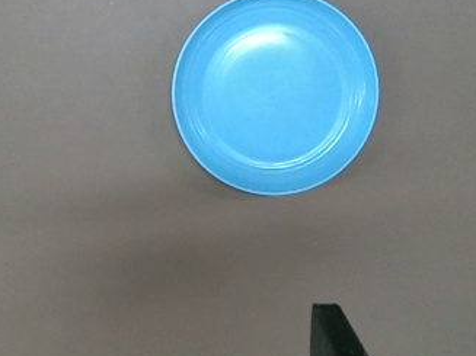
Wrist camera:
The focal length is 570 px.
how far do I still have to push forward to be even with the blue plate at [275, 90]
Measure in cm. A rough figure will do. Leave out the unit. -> 40
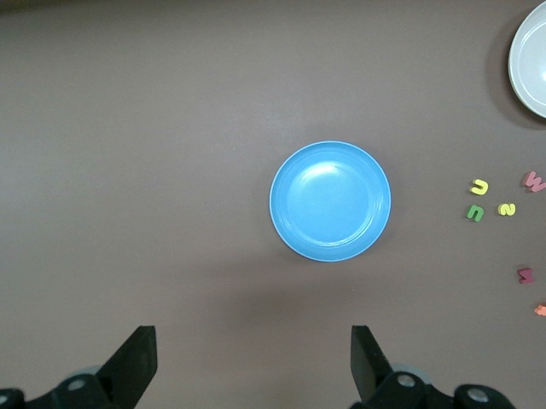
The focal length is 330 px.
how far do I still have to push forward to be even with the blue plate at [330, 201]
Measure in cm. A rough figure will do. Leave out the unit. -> 40
